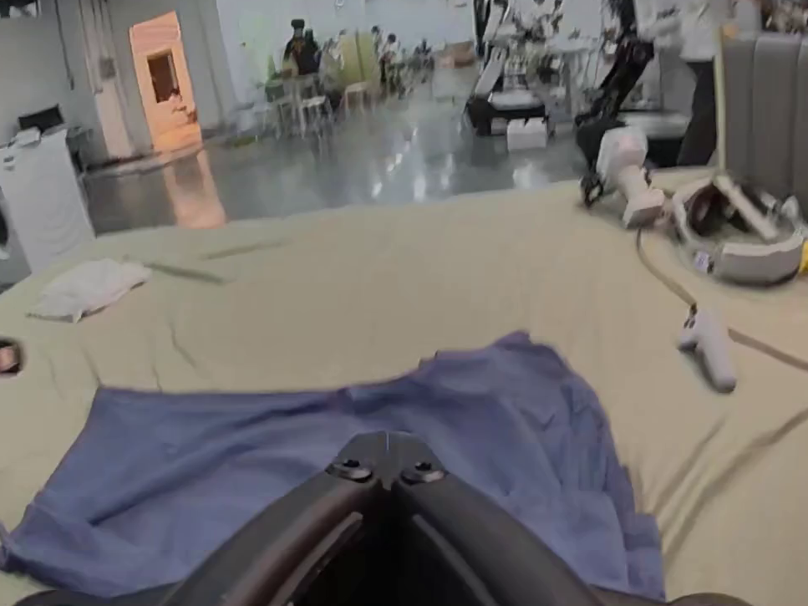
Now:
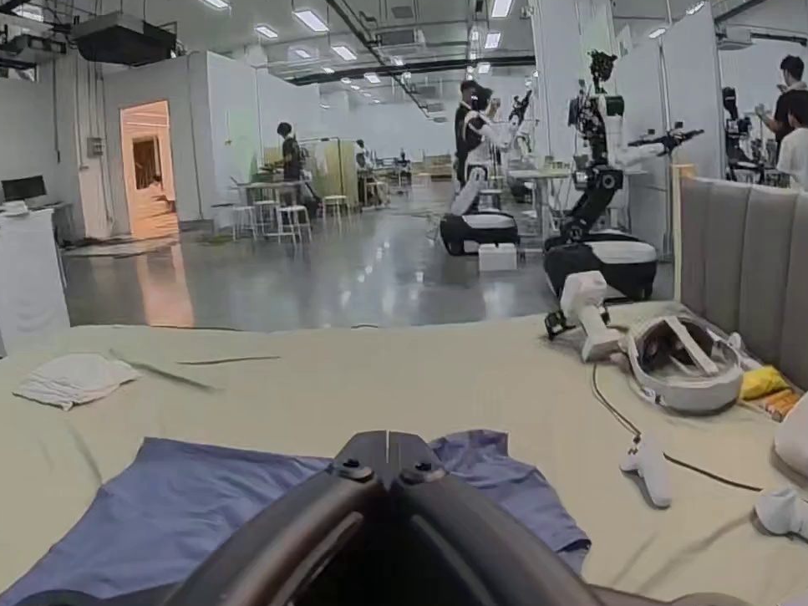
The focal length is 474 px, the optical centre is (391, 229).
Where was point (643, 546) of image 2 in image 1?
[707, 438]
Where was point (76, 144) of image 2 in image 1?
[88, 68]
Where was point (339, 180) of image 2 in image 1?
[360, 71]
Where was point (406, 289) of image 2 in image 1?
[436, 173]
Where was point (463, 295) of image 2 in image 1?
[493, 175]
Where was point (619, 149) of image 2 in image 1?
[649, 18]
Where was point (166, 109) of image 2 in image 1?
[175, 21]
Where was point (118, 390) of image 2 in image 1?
[128, 294]
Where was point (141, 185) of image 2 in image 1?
[160, 99]
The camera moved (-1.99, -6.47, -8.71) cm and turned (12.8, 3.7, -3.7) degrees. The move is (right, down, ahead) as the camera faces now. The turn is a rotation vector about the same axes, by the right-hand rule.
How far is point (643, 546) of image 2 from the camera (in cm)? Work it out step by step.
Match in image 1: (707, 438)
Lens distortion: too large to triangulate
Depth by eye ≈ 42.3 cm
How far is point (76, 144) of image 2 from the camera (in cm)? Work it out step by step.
Match in image 1: (88, 68)
Lens distortion: too large to triangulate
Depth by eye ≈ 669.9 cm
